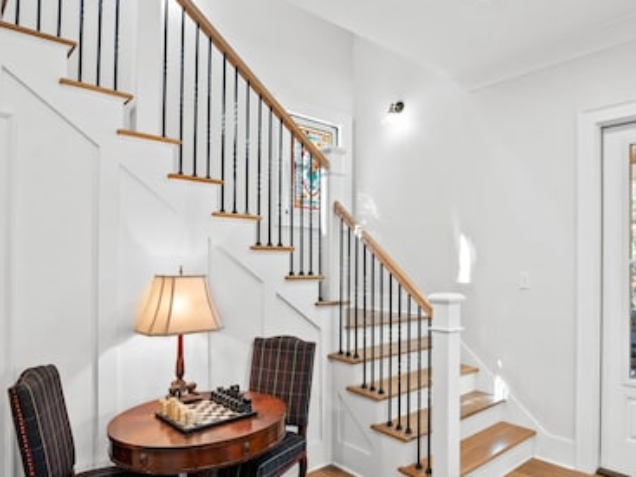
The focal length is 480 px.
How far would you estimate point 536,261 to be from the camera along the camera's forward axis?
10.6ft

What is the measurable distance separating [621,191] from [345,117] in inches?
114

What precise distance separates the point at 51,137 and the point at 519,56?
2910mm

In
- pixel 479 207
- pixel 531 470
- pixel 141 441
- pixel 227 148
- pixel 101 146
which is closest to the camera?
pixel 141 441

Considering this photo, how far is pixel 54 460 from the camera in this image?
1.99m

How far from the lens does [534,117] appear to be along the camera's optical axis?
3.32 m

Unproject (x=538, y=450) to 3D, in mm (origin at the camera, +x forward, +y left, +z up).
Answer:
(3111, -1563, -1498)

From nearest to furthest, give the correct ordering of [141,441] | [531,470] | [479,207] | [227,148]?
1. [141,441]
2. [531,470]
3. [479,207]
4. [227,148]

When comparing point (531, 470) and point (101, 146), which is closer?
point (101, 146)

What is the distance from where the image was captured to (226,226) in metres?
2.87

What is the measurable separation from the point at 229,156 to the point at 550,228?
8.85ft

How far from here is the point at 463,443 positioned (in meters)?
3.02

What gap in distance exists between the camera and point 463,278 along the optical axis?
3772 mm

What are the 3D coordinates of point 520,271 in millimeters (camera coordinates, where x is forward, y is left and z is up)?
(3321, -1487, -243)

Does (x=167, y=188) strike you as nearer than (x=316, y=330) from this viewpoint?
Yes

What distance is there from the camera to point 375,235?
4.71 meters

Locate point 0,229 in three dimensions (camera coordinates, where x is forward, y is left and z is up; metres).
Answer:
(2.24, 1.32, 0.02)

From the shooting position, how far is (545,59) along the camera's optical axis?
10.6 feet

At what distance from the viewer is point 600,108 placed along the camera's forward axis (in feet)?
9.65

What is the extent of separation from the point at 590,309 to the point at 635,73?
1485 mm

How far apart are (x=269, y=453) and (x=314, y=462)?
91cm

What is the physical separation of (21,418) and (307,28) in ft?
13.9

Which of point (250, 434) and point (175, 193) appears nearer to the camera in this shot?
point (250, 434)
